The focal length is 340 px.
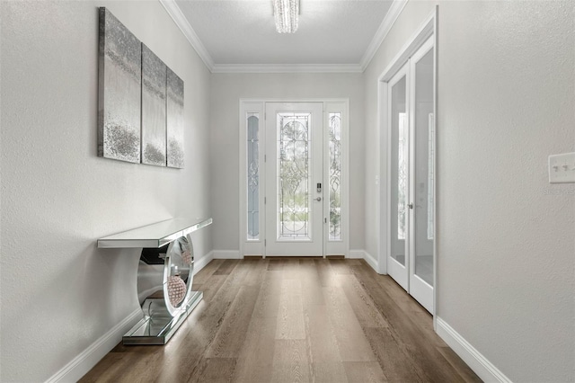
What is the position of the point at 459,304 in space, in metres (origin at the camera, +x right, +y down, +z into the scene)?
(1.06, 0.70, 2.13)

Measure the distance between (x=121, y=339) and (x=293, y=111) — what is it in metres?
3.59

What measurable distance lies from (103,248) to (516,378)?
7.57ft

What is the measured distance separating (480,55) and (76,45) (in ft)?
7.24

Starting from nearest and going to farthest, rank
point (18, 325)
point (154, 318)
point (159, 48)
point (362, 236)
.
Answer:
point (18, 325), point (154, 318), point (159, 48), point (362, 236)

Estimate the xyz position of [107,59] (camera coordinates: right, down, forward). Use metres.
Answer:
(-1.11, -0.81, 2.12)

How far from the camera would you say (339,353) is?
2.15 meters

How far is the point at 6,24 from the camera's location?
142cm

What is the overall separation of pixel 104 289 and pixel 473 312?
2213 mm

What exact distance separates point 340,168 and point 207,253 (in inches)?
86.7

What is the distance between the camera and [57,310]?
1723 millimetres

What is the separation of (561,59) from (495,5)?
61 cm

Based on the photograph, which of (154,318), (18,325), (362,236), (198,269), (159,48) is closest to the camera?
(18,325)

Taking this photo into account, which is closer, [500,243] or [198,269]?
[500,243]

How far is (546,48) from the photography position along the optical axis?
4.63ft

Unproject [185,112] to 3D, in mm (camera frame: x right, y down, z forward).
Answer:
(-1131, -872, 3822)

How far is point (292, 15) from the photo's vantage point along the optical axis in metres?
3.28

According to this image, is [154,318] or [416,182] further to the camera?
[416,182]

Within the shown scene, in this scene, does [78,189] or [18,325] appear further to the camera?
[78,189]

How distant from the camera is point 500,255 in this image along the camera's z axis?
5.64 feet

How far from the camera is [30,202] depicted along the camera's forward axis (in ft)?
5.09

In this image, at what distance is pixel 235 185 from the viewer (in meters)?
4.94

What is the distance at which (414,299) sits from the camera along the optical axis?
3.13 metres
